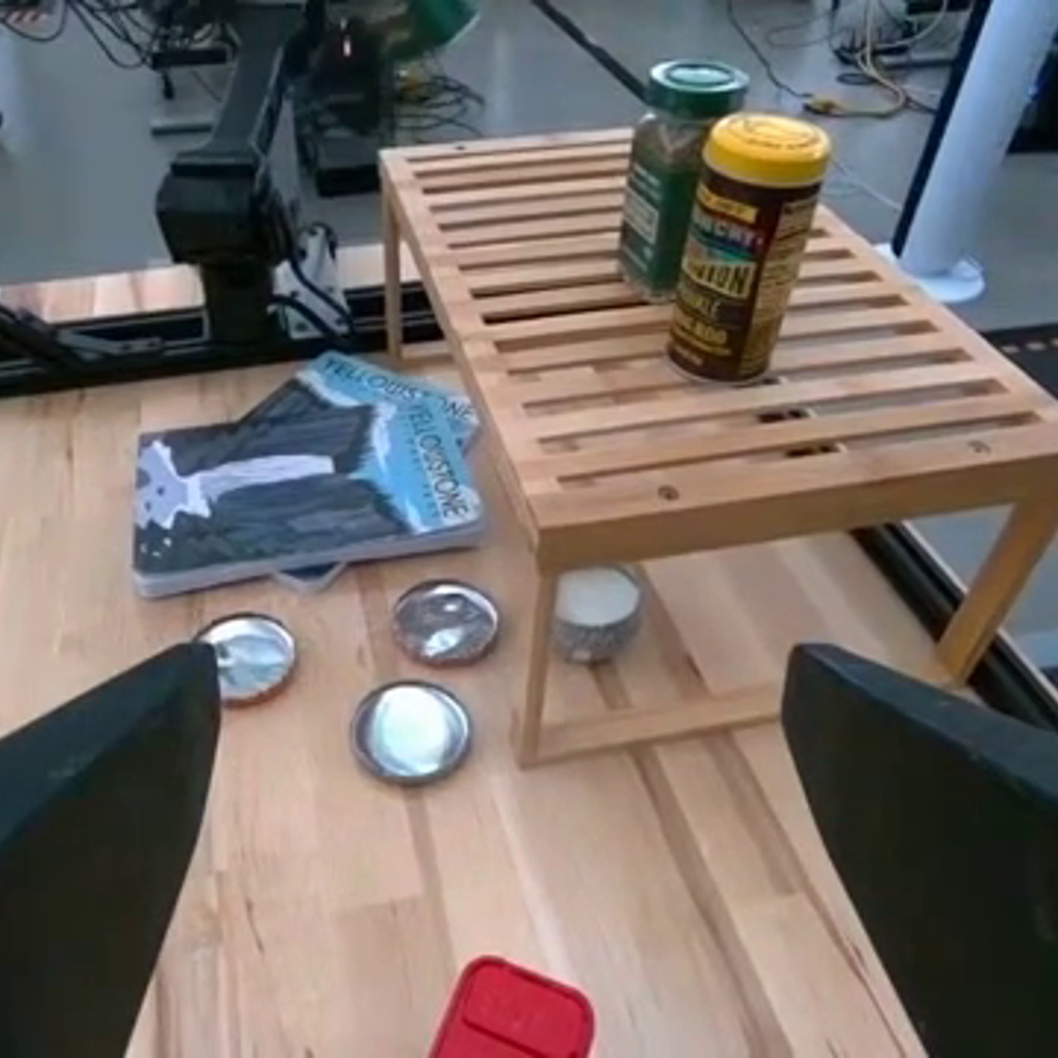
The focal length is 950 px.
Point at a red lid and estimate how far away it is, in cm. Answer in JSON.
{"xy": [518, 1015], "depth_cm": 31.7}
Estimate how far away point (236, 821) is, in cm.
46.4
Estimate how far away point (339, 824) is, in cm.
46.2
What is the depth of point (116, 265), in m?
2.452
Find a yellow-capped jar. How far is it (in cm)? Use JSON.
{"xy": [765, 151], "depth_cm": 37.4}
